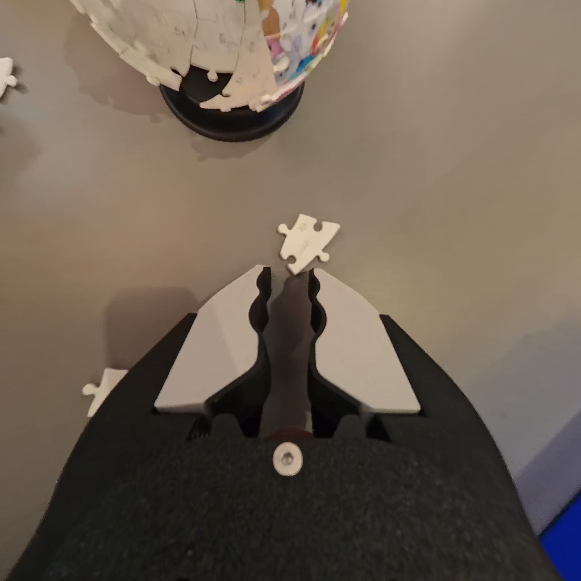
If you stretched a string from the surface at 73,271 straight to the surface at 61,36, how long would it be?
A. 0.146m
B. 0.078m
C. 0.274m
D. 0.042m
A. 0.146m
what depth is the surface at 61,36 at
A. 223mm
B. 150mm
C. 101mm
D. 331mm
B. 150mm
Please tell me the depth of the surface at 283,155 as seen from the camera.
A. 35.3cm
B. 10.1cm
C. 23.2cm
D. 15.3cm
D. 15.3cm
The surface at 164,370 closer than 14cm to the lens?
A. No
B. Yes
B. Yes
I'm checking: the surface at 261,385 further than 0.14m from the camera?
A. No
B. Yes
A. No
